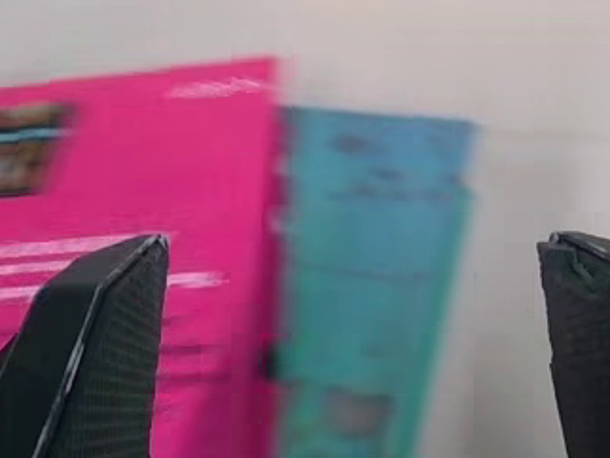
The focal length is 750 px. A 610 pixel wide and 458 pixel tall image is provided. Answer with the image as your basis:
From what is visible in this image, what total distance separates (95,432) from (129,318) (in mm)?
16

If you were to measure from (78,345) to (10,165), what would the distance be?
153mm

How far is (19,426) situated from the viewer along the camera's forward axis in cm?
6.2

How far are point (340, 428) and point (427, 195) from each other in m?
0.08

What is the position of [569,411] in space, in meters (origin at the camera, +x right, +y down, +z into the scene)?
(0.033, 0.022, 0.094)

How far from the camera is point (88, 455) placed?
0.07 metres

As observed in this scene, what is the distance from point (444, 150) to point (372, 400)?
0.09 meters

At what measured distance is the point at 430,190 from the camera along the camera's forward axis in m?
0.23

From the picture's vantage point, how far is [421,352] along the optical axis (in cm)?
18.9

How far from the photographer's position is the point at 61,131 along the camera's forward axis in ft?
0.69

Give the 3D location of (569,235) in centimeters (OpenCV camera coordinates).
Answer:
(3.4, 0.1, 9.8)

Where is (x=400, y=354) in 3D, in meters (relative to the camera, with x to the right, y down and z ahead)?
(0.024, 0.031, 0.188)

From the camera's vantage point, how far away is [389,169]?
0.23 metres

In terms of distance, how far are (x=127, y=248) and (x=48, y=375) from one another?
0.03 metres

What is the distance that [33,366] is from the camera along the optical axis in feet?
0.22

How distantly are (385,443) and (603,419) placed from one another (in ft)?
0.32

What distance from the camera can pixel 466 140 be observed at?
0.805ft

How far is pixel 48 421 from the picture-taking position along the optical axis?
0.205ft
